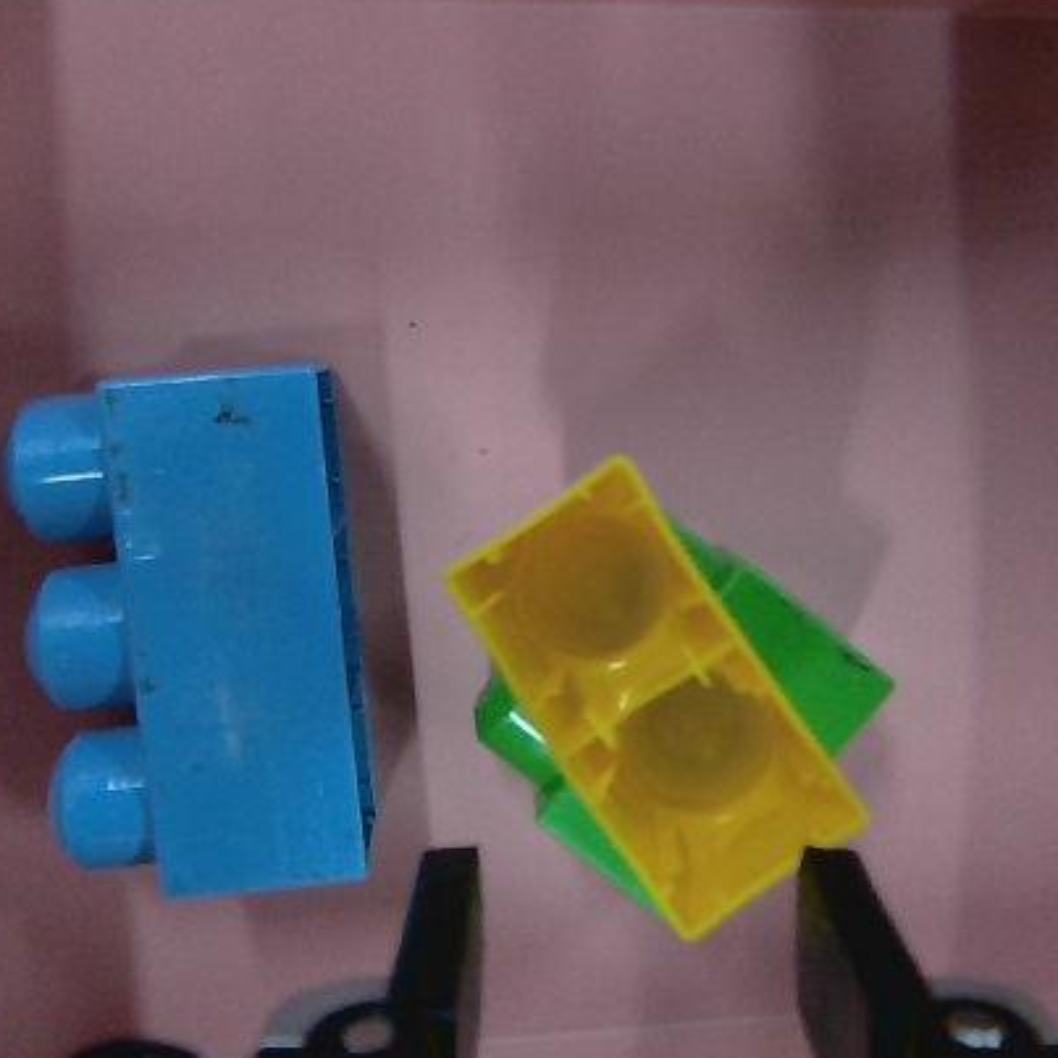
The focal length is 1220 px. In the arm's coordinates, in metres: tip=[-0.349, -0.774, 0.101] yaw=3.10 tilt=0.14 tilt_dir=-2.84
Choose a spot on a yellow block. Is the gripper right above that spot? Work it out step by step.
Yellow block: at (662, 715)
Where the gripper would land: (615, 826)
Error right in the picture ≈ 0.008 m
Error up in the picture ≈ 0.015 m
Picture right, in the arm's axes = (cos(yaw), sin(yaw)) = (cos(3.10), sin(3.10)) = (-0.999, 0.042)
Picture up, in the arm's axes = (-sin(yaw), cos(yaw)) = (-0.042, -0.999)
Move = error right × picture right + error up × picture up = 0.008 × (-0.999, 0.042) + 0.015 × (-0.042, -0.999) = (-0.009, -0.015) m
Goal = tip + move = (-0.349, -0.774) + (-0.009, -0.015) = (-0.358, -0.789) m
Length of the move = √((-0.009)² + (-0.015)²) = 0.017 m
Lined up (within 0.02 m)? 0.017 < 0.02, so yes
